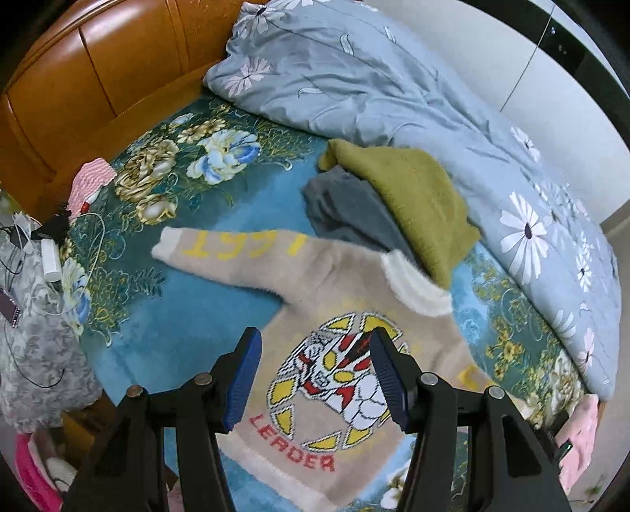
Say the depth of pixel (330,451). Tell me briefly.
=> Somewhere near 300 mm.
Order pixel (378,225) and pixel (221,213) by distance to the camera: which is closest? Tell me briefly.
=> That's pixel (378,225).
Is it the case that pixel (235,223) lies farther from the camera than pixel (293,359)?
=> Yes
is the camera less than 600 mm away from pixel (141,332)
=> Yes
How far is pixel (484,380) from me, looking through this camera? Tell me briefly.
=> Roughly 334 mm from the viewpoint.
